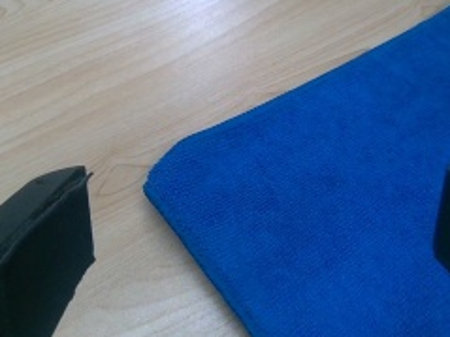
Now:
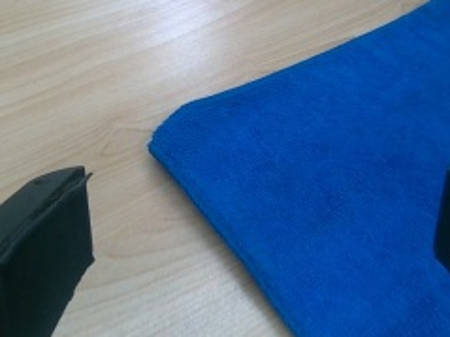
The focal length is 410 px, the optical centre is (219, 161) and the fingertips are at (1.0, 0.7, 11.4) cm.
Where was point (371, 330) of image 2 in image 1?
out of view
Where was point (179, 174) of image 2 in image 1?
[174, 220]
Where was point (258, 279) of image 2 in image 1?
out of view
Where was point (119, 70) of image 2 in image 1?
[118, 98]
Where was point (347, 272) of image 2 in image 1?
[352, 324]
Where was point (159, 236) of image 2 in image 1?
[154, 285]
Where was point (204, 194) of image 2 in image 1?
[200, 242]
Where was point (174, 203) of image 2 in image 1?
[170, 248]
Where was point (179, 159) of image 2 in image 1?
[175, 202]
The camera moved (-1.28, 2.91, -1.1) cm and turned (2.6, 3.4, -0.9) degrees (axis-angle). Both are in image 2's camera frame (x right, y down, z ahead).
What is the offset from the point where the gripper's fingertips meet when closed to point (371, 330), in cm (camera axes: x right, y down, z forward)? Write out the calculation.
In image 1: out of view, so can't triangulate
Estimated depth ≈ 17.3 cm
Right of the camera = (x - centre x) * depth / focal length = (371 - 219) * 17.3 / 410 = 6.4 cm
Down from the camera = (y - centre y) * depth / focal length = (330 - 161) * 17.3 / 410 = 7.1 cm
From the fingertips = (right, down, depth) - fingertips = (6.4, 7.1, 17.3) - (1.0, 0.7, 11.4) = (5.4, 6.4, 5.9) cm
Between the fingers? no
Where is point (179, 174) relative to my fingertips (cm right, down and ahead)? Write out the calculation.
In image 1: (174, 220)
Lens distortion: small
Without the rotation = (174, 220) rotated by (-2.6, -3.4, 0.9) degrees = (148, 239)
Parallax in y = 239 - 174 = 65 px
Pixels from centre = 239 - 161 = 78 px
Depth = (focal length * move down - pixels from centre * move ahead) / parallax = (410 * 2.91 - 78 * (-1.1)) / 65 = (1193.1 - (-85.8)) / 65 = 1278.9 / 65 = 19.7 cm
Right of the camera = (x - centre x) * depth / focal length = (179 - 219) * 19.7 / 410 = -1.9 cm
Down from the camera = (y - centre y) * depth / focal length = (174 - 161) * 19.7 / 410 = 0.6 cm
From the fingertips = (right, down, depth) - fingertips = (-1.9, 0.6, 19.7) - (1.0, 0.7, 11.4) = (-2.9, -0.1, 8.3) cm
Between the fingers? no
